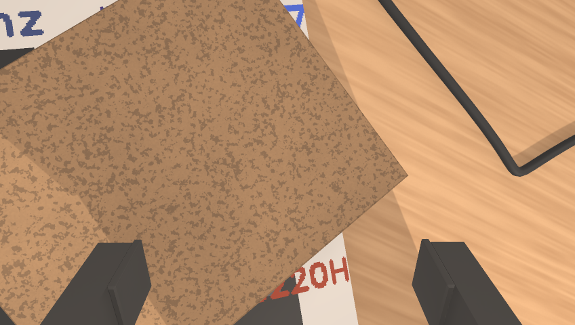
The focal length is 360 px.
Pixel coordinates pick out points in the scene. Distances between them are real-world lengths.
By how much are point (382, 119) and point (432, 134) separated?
3.4 cm

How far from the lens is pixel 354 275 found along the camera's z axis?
0.210m

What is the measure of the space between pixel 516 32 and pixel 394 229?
0.161 metres

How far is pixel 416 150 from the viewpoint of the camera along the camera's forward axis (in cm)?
22.4

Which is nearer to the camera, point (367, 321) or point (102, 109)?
point (102, 109)

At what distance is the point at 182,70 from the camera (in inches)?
5.44

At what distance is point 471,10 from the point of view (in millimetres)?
239

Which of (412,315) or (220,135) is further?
(412,315)

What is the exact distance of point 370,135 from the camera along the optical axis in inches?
5.94

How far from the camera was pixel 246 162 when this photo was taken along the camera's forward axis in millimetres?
140

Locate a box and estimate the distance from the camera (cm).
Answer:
(179, 156), 13.6 cm

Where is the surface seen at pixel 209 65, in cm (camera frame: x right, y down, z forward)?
(-3.0, -3.8, 14.0)

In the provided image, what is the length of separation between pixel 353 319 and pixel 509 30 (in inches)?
8.51

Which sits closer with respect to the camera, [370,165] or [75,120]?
[75,120]

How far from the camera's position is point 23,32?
18.4 centimetres

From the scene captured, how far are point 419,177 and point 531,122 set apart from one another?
92 mm

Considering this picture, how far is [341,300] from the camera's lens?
20.6cm

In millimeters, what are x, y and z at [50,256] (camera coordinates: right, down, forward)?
(-82, 33, 125)
